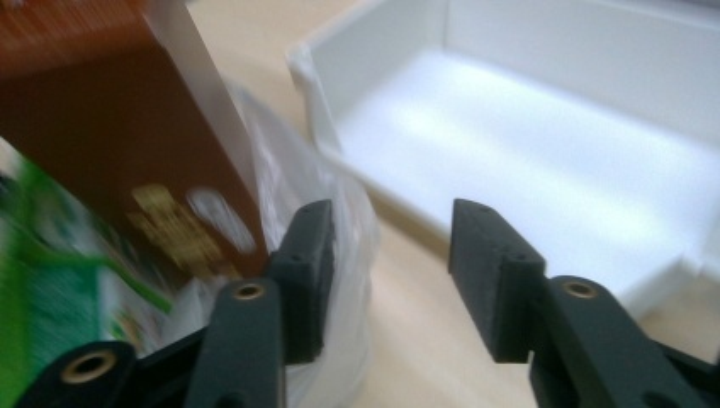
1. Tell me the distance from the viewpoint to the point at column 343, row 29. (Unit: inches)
11.5
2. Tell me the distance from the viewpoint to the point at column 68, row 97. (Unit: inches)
3.8
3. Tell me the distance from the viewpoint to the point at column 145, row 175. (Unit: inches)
4.8
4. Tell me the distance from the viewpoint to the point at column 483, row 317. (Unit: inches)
3.2
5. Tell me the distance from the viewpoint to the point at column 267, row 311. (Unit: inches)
2.5
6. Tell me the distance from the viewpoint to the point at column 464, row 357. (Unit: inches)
8.4
